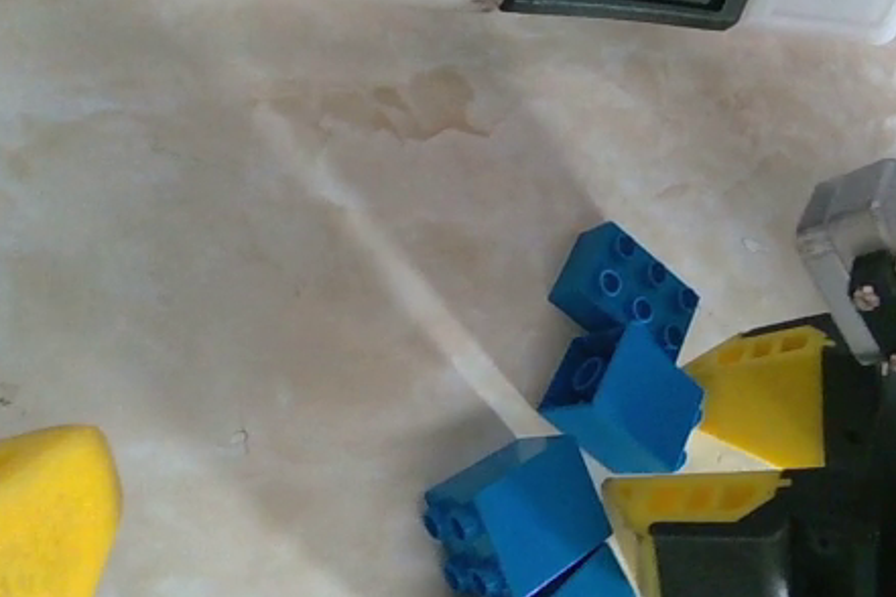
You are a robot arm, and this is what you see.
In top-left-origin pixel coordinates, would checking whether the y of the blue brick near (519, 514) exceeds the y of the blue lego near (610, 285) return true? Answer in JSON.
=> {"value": "yes"}
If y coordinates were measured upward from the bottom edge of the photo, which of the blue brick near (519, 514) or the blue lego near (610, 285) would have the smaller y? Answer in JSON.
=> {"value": "the blue brick"}
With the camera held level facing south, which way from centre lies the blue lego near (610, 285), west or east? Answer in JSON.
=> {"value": "west"}
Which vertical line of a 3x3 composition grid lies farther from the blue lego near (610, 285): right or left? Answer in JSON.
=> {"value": "left"}
